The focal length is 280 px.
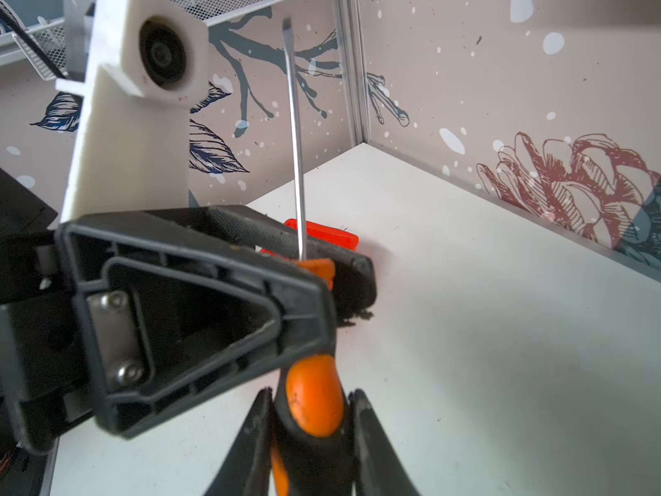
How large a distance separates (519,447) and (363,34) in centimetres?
70.5

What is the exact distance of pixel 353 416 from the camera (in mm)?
80

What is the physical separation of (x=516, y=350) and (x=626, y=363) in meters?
0.091

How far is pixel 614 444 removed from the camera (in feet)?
0.840

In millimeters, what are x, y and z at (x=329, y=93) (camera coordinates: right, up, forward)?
(-4, 356, 681)

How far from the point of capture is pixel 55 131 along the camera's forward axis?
0.468 metres

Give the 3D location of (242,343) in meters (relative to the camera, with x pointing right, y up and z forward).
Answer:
(-0.023, -0.023, 0.071)

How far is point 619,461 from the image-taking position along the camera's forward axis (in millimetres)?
249

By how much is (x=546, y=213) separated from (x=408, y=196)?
0.211 m

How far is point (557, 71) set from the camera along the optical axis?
375mm

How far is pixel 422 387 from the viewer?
1.019 feet

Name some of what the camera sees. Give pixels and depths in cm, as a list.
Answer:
- screwdriver [315, 403]: 7.7 cm

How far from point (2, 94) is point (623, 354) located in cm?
90.1

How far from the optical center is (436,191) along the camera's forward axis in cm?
53.0

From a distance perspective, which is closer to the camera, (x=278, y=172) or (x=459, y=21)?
(x=459, y=21)

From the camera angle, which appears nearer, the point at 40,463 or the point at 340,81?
the point at 40,463

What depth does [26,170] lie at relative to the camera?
47.2cm

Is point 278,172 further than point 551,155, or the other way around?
point 278,172
